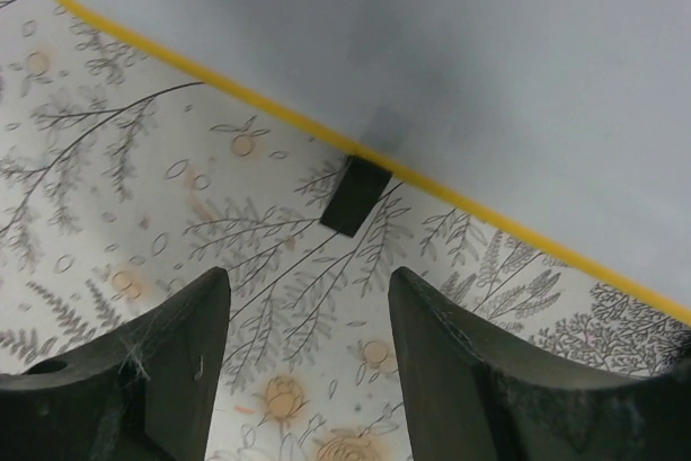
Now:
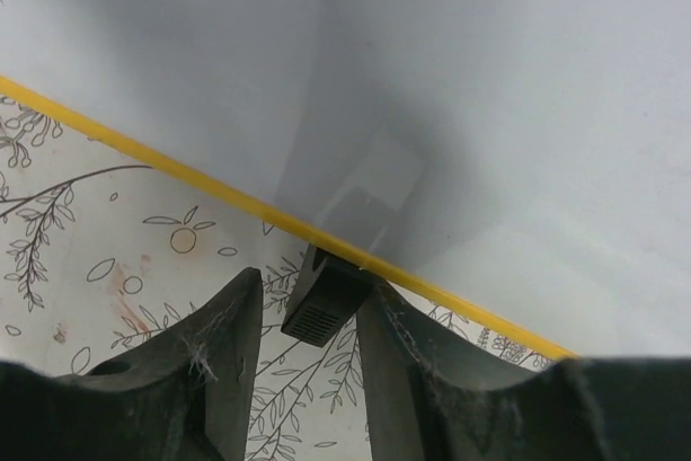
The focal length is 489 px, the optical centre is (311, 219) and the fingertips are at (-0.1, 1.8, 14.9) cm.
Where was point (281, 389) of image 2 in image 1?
[320, 274]
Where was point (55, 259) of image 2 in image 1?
[141, 160]
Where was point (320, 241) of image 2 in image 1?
[355, 150]
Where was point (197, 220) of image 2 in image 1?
[255, 128]
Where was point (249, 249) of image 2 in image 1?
[296, 154]
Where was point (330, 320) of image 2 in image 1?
[360, 220]
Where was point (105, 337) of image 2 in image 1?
[179, 225]
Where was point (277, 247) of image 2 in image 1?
[320, 153]
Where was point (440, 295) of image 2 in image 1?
[458, 201]
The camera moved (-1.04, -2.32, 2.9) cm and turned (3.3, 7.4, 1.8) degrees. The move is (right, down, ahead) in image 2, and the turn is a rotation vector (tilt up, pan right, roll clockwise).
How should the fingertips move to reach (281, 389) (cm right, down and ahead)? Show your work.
In image 1: (320, 274)
Lens distortion: small
With the camera's turn undone = (320, 274) rotated by (-3.3, -7.4, -1.8) degrees = (259, 304)
Shift in y = 304 - 389 = -85 px
Pixels from centre = 304 - 219 = 85 px
Depth = (focal length * move down - pixels from centre * move ahead) / shift = (489 * (-2.32) - 85 * 2.9) / (-85) = (-1134.48 - 246.5) / (-85) = -1380.98 / (-85) = 16.2 cm
Right of the camera = (x - centre x) * depth / focal length = (281 - 311) * 16.2 / 489 = -1.0 cm
Down from the camera = (y - centre y) * depth / focal length = (389 - 219) * 16.2 / 489 = 5.6 cm
From the fingertips = (right, down, depth) - fingertips = (-1.0, 5.6, 16.2) - (-0.1, 1.8, 14.9) = (-0.9, 3.8, 1.3) cm
Between the fingers? no
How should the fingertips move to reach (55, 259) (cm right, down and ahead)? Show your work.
In image 1: (141, 160)
Lens distortion: small
With the camera's turn undone = (141, 160) rotated by (-3.3, -7.4, -1.8) degrees = (66, 193)
Shift in y = 193 - 259 = -66 px
Pixels from centre = 193 - 219 = -26 px
Depth = (focal length * move down - pixels from centre * move ahead) / shift = (489 * (-2.32) - (-26) * 2.9) / (-66) = (-1134.48 - (-75.4)) / (-66) = -1059.08 / (-66) = 16.0 cm
Right of the camera = (x - centre x) * depth / focal length = (55 - 311) * 16.0 / 489 = -8.4 cm
Down from the camera = (y - centre y) * depth / focal length = (259 - 219) * 16.0 / 489 = 1.3 cm
From the fingertips = (right, down, depth) - fingertips = (-8.4, 1.3, 16.0) - (-0.1, 1.8, 14.9) = (-8.3, -0.5, 1.1) cm
Between the fingers? no
